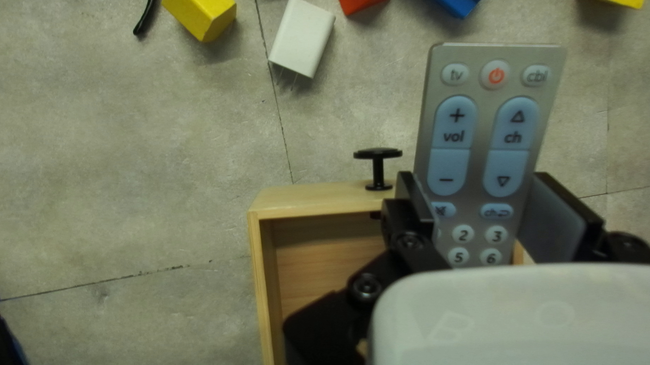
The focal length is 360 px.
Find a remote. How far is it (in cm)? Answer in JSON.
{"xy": [491, 84], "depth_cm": 13.3}
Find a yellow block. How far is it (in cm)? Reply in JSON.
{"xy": [206, 15], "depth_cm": 26.8}
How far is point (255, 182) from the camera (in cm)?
33.9
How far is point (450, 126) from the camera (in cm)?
14.1
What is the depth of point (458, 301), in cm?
7.4
